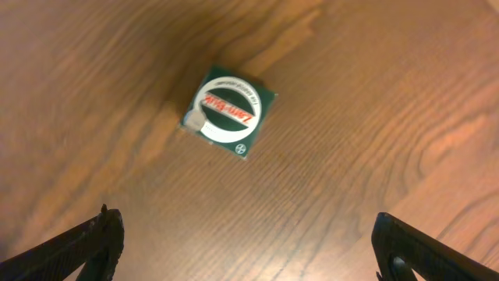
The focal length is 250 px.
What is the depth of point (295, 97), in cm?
24.4
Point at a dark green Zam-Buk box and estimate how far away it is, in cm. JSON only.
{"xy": [229, 106], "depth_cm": 21.2}
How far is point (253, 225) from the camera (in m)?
0.230
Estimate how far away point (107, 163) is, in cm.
22.7
